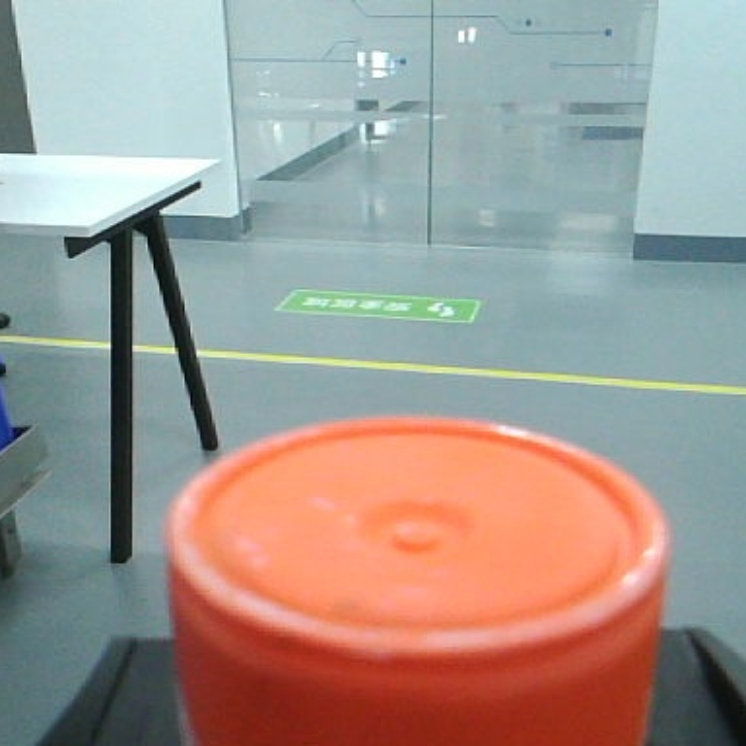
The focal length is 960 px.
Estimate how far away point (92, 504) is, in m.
2.308
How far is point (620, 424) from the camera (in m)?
2.660
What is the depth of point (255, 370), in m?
3.074
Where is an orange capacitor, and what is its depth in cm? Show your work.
Position in the image: (420, 601)
Endpoints: (179, 675), (653, 675)
Size in the image = 653 - 179 = 474 px
True size ~ 3.9 cm
Depth = focal length * true size / size in the image = 960 * 3.9 / 474 = 7.9 cm
